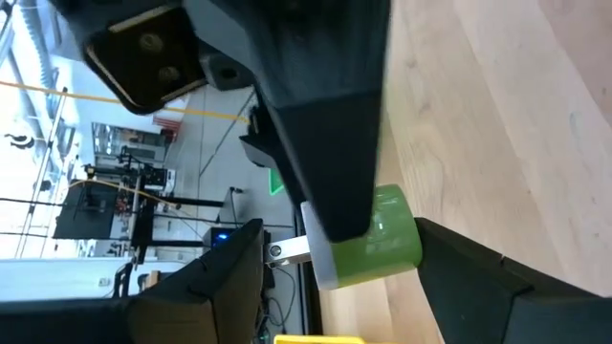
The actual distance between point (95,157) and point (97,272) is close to 191 cm.
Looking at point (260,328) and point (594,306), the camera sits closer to point (594,306).
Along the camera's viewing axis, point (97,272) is 341 cm out.
